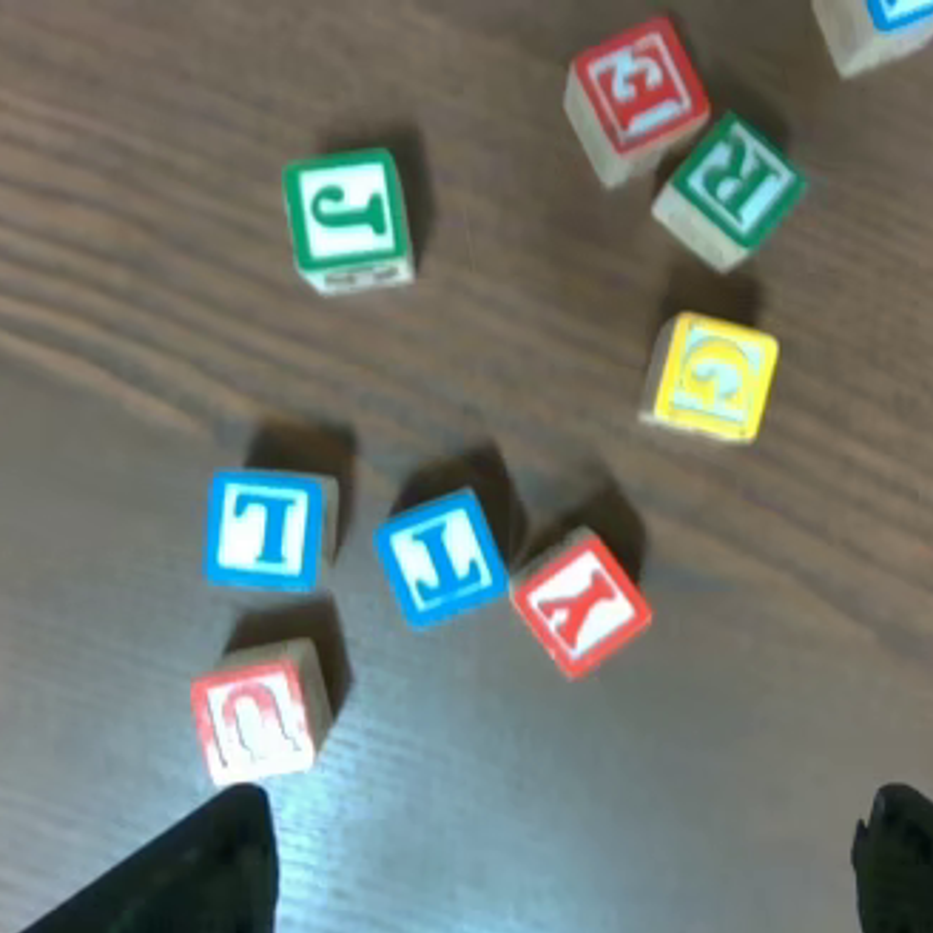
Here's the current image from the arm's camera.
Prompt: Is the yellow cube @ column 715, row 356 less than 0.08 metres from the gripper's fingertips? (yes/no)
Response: No.

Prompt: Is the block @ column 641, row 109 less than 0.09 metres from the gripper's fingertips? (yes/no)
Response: No.

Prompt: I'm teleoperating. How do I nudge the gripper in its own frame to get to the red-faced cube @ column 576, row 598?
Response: Right: 0.004 metres / down: 0.064 metres / forward: 0.152 metres.

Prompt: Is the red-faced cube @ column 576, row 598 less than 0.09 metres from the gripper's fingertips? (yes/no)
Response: No.

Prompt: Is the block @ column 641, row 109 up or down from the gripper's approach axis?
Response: Up.

